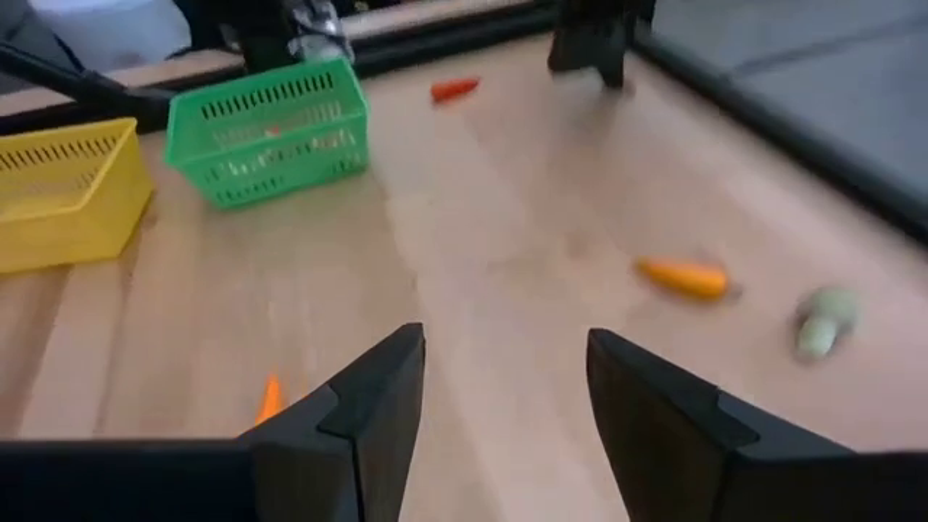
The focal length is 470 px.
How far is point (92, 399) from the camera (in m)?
0.27
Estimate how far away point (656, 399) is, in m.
0.07
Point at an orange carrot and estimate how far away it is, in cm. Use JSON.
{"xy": [701, 282], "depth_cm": 27.3}
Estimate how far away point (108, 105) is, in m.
0.44
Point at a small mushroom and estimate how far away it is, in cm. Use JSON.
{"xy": [830, 306], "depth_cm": 24.0}
